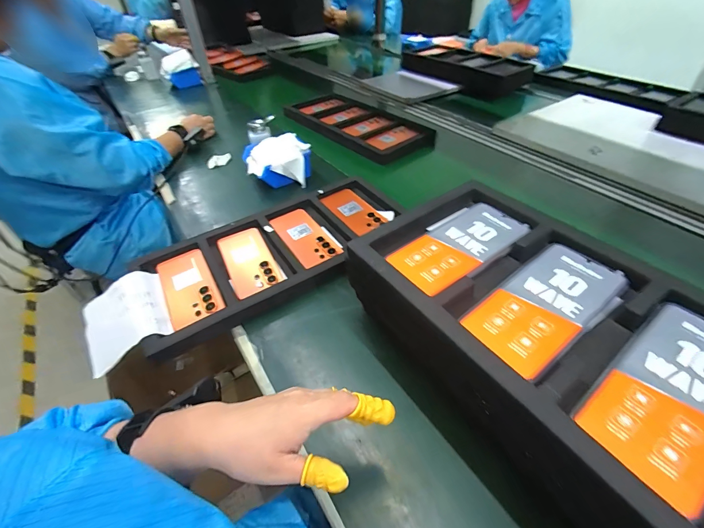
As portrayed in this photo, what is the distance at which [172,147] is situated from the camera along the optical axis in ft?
2.88

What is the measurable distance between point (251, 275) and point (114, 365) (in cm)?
22.3

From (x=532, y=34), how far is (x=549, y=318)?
1.79m

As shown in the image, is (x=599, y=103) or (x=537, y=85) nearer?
(x=599, y=103)

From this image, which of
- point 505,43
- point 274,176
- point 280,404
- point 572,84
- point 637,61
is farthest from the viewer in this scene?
point 637,61

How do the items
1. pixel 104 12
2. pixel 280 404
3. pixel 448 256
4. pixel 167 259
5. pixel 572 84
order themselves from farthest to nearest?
pixel 104 12 → pixel 572 84 → pixel 167 259 → pixel 448 256 → pixel 280 404

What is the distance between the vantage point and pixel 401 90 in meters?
1.36

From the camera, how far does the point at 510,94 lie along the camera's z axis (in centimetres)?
121.9

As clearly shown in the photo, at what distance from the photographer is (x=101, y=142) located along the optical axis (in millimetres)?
709

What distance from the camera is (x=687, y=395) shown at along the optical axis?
9.76 inches

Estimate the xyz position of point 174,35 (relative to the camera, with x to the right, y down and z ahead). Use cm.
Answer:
(-82.0, -105.5, 150.0)

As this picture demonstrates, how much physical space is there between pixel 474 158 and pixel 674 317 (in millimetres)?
692

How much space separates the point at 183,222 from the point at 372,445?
1.951ft

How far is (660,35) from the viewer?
176.9 cm

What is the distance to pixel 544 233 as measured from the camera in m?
0.38

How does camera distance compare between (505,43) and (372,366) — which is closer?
(372,366)

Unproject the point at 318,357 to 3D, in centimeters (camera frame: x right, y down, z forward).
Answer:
(-4.8, 13.5, 46.8)

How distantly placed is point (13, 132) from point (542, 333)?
37.27 inches

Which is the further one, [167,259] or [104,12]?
[104,12]

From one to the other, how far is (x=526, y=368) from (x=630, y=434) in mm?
75

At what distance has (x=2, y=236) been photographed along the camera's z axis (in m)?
0.80

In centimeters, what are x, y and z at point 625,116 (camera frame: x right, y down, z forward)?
(80.4, -43.4, 95.9)

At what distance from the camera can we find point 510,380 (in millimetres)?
260
